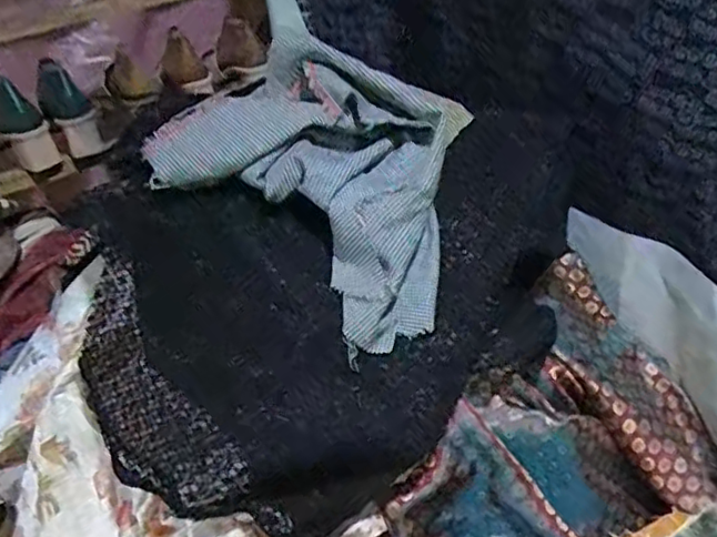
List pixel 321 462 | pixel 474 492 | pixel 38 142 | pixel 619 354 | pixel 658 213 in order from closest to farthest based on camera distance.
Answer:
pixel 321 462
pixel 474 492
pixel 658 213
pixel 619 354
pixel 38 142

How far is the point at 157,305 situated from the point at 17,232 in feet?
2.033

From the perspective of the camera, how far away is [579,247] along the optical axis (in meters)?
0.911

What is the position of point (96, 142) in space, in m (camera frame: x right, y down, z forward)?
(-0.426, -0.204, 1.110)

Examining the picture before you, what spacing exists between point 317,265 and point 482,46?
484mm

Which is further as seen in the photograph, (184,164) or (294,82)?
(294,82)

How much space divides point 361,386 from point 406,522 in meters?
0.164

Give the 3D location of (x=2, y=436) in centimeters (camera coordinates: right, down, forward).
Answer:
(-45.1, 21.3, 86.7)

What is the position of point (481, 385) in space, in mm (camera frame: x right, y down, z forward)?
(130, 124, 726)

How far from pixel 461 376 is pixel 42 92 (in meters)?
0.870

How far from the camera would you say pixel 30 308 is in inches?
40.60

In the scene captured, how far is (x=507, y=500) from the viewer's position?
0.716m

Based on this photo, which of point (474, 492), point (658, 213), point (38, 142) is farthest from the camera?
point (38, 142)

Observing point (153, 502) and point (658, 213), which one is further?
point (658, 213)

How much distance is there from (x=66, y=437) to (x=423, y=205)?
47.9 cm

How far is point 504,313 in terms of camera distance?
734 millimetres

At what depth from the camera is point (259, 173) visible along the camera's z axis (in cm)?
69.4

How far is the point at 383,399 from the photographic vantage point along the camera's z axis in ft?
2.140

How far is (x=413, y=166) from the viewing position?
2.167ft

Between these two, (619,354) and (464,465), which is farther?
(619,354)

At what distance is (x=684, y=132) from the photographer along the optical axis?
73.0 cm

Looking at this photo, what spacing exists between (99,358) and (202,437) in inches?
6.88

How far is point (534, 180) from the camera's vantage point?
30.78 inches
